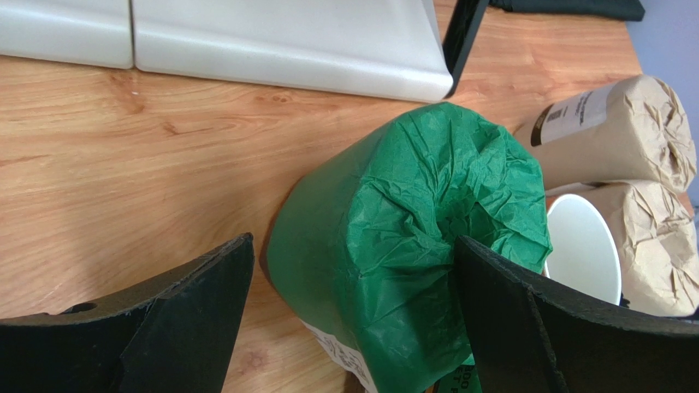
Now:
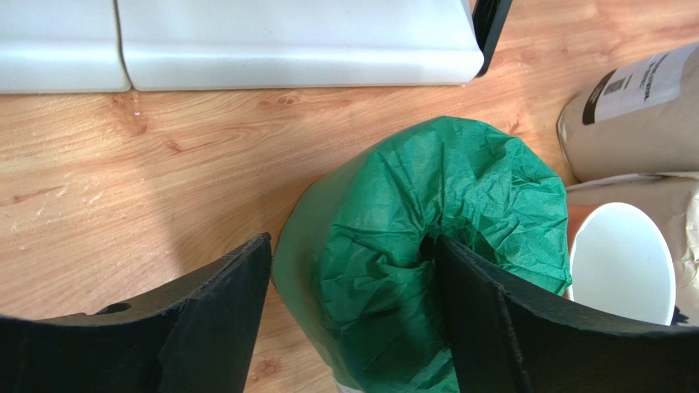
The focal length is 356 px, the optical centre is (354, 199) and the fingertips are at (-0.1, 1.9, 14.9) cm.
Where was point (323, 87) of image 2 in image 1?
[314, 89]
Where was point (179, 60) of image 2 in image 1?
[189, 43]
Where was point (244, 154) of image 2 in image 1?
[239, 143]
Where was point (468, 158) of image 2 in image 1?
[470, 135]
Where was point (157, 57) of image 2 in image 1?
[168, 38]
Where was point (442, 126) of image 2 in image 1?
[447, 108]
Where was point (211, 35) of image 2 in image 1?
[220, 25]
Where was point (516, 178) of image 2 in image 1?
[508, 155]
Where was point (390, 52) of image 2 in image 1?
[377, 64]
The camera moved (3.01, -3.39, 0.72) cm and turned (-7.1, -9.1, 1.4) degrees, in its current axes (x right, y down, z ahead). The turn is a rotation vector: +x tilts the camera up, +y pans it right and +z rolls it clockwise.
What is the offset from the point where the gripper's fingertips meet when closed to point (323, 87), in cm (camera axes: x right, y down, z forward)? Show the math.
Same point in image 1: (314, 89)
Lens distortion: small
Corrected for the turn = (314, 89) rotated by (7.1, 9.1, -1.4) degrees = (367, 40)
Shift in y = 40 - 87 = -47 px
Pixels from centre = 40 - 199 = -159 px
Depth = (focal length · move down - pixels from centre · move ahead) / shift = (356 · (-3.39) - (-159) · 0.72) / (-47) = (-1206.84 - (-114.48)) / (-47) = -1092.36 / (-47) = 23.2 cm
Right of the camera = (x - centre x) · depth / focal length = (323 - 354) · 23.2 / 356 = -2.0 cm
Down from the camera = (y - centre y) · depth / focal length = (87 - 199) · 23.2 / 356 = -7.3 cm
From the fingertips = (right, down, depth) - fingertips = (-2.0, -7.3, 23.2) - (-0.1, 1.9, 14.9) = (-1.9, -9.2, 8.3) cm
Between the fingers? no
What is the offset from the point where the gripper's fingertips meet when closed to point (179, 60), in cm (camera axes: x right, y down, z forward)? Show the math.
Same point in image 1: (189, 43)
Lens distortion: small
Corrected for the turn = (189, 43) rotated by (7.1, 9.1, -1.4) degrees = (241, 2)
Shift in x = 241 - 179 = 62 px
Pixels from centre = 241 - 354 = -113 px
Depth = (focal length · move right - pixels from centre · move ahead) / shift = (356 · 3.01 - (-113) · 0.72) / 62 = (1071.56 - (-81.36)) / 62 = 1152.92 / 62 = 18.6 cm
Right of the camera = (x - centre x) · depth / focal length = (179 - 354) · 18.6 / 356 = -9.1 cm
Down from the camera = (y - centre y) · depth / focal length = (60 - 199) · 18.6 / 356 = -7.3 cm
From the fingertips = (right, down, depth) - fingertips = (-9.1, -7.3, 18.6) - (-0.1, 1.9, 14.9) = (-9.0, -9.2, 3.7) cm
Between the fingers? no
